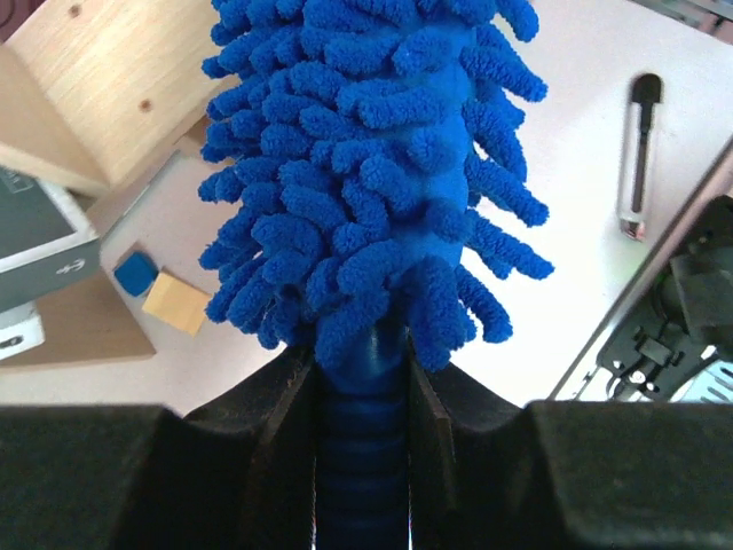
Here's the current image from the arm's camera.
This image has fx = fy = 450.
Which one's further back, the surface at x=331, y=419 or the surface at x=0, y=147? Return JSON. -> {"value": "surface at x=0, y=147"}
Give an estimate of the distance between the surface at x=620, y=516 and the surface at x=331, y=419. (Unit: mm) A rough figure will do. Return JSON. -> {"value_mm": 85}
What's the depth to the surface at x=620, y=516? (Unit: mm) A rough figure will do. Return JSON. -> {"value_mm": 29}
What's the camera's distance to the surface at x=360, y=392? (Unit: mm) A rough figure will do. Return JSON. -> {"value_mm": 107}
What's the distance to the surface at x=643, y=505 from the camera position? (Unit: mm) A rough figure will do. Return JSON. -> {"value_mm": 29}
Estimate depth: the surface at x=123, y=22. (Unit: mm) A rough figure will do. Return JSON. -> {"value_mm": 294}
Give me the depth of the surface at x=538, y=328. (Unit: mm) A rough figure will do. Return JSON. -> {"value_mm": 454}
